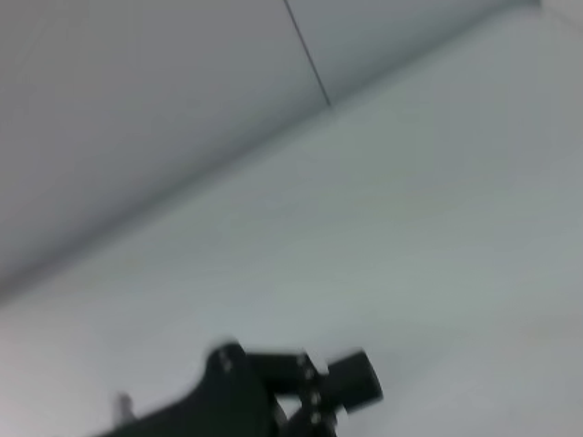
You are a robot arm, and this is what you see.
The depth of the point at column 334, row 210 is 655 millimeters.
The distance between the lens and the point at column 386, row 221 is 616 millimeters.
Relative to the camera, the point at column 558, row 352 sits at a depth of 459 millimeters.
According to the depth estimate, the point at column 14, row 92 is 653 millimeters from the camera.
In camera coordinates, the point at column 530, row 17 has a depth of 756 millimeters.
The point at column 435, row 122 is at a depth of 688 millimeters.
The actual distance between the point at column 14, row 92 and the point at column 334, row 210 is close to 261 millimeters.
